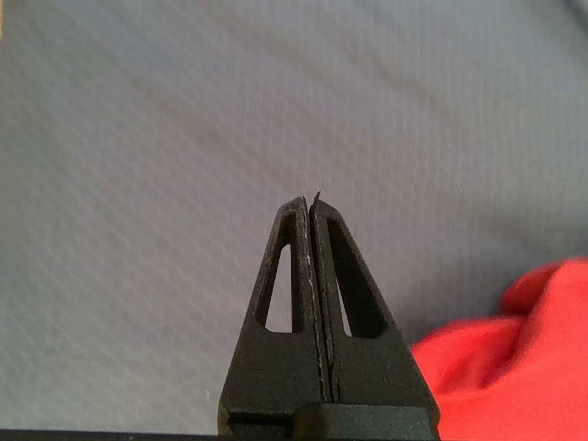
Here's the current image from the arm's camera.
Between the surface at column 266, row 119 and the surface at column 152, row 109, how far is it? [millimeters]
Somewhere around 57 mm.
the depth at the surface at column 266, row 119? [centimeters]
About 20.6 cm from the camera.
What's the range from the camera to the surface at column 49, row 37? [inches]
That's 7.7 in.
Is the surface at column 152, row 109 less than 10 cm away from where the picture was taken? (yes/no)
no
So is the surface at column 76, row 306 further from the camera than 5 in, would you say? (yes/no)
yes
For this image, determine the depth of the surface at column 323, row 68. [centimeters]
About 21.4 cm from the camera.
